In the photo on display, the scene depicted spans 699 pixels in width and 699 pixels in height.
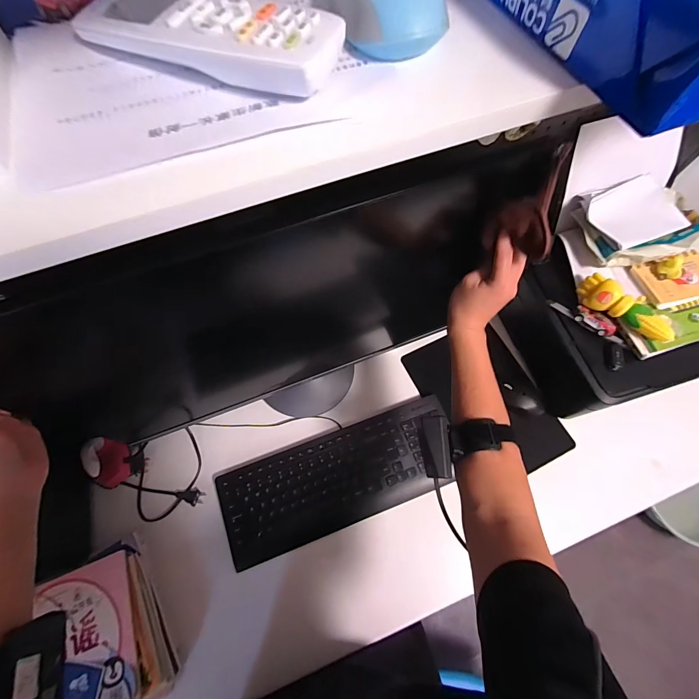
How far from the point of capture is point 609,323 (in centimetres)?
52.5

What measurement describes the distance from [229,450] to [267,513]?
0.131 meters

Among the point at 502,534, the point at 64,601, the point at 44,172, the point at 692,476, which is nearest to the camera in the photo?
the point at 44,172

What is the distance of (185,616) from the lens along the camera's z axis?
53.1 centimetres

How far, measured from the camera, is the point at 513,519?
325mm

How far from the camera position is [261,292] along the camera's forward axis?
2.210ft

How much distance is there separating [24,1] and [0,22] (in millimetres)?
19

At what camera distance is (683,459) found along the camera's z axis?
0.632 meters

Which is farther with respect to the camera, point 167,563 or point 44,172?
point 167,563

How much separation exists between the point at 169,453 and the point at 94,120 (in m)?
0.553

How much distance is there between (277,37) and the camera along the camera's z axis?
16.1cm

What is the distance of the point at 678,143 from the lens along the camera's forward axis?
1.866ft

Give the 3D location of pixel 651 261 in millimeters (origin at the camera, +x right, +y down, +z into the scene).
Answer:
(483, -142, 545)

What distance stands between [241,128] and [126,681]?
653 millimetres

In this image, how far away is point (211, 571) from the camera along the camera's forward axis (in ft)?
1.838

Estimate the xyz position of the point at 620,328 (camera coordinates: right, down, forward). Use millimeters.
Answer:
(422, -33, 531)

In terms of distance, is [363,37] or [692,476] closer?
[363,37]

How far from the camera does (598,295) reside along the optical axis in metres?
0.519

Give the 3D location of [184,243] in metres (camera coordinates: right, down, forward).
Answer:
(-0.295, -0.190, 0.595)

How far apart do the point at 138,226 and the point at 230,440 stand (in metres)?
0.522

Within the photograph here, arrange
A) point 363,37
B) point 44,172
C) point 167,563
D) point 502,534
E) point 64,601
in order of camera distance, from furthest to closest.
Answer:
point 167,563
point 64,601
point 502,534
point 363,37
point 44,172

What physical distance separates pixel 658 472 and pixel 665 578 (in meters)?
0.847

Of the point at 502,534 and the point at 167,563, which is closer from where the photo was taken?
the point at 502,534
